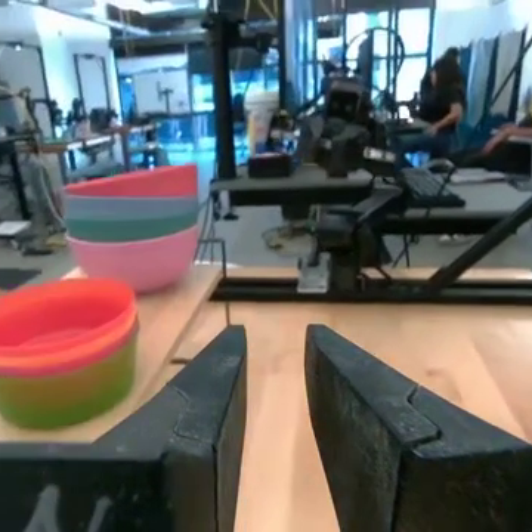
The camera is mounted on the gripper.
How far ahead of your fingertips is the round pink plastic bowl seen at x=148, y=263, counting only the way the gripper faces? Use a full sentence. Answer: Counting only the direction the gripper points, the round pink plastic bowl seen at x=148, y=263 is ahead of the jaw tips by 36.4 cm.
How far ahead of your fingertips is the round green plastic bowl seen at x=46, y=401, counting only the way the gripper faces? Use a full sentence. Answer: Counting only the direction the gripper points, the round green plastic bowl seen at x=46, y=401 is ahead of the jaw tips by 16.6 cm.
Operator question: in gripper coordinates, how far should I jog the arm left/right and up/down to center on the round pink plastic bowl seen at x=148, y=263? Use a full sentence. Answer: In the gripper frame, pointing the fingers straight at the round pink plastic bowl seen at x=148, y=263 calls for a shift of 10.0 cm to the left and 10.3 cm down.
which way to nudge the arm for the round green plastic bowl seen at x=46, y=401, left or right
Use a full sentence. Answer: To grasp the round green plastic bowl seen at x=46, y=401, the jaws have to slide left.
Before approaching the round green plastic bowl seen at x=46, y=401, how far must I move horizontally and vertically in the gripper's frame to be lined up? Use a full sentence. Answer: Aligning the claw with the round green plastic bowl seen at x=46, y=401 in the gripper's frame takes 13.4 cm to the left and 13.0 cm down.
